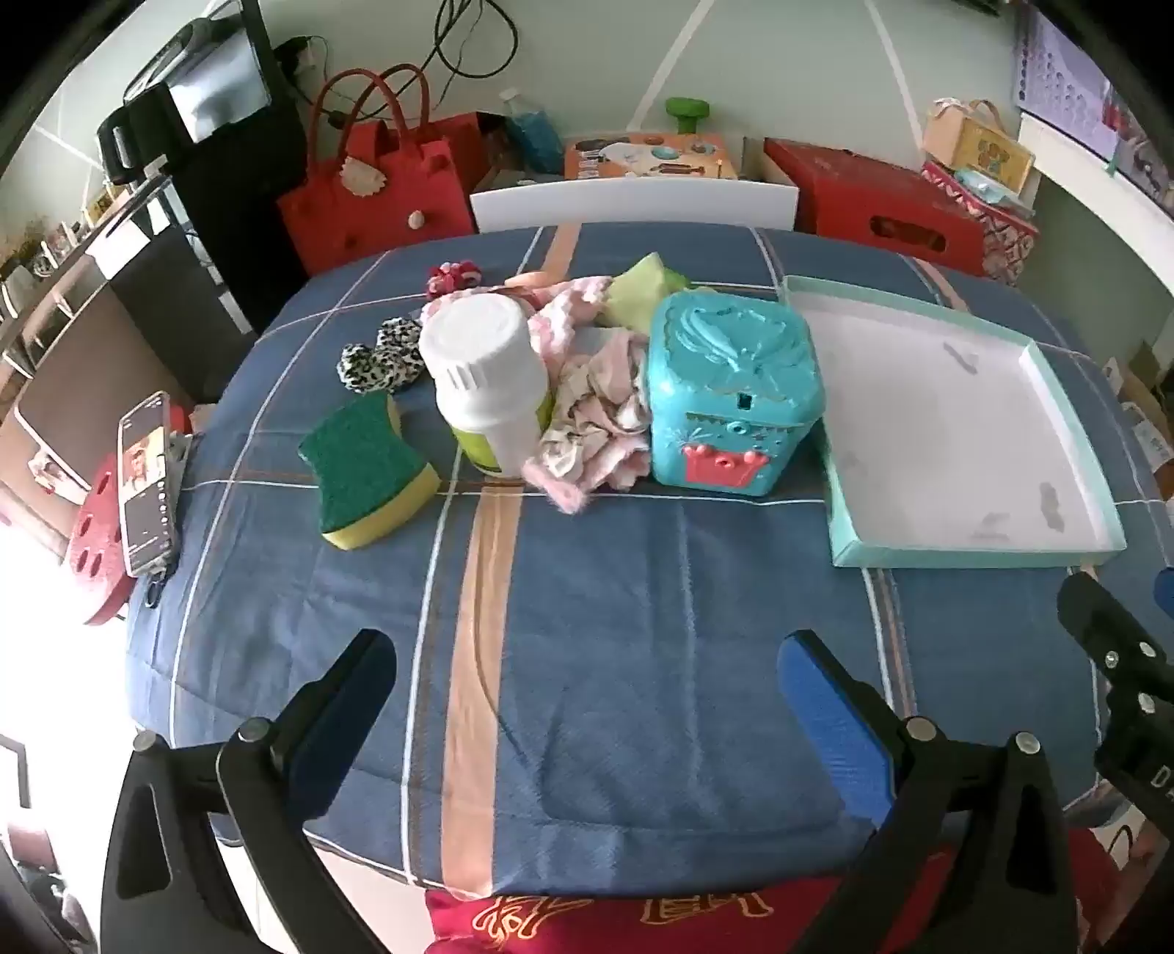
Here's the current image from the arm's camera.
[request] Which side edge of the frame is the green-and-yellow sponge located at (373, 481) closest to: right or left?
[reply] left
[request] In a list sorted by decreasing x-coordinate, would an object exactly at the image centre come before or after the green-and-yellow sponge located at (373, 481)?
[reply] before
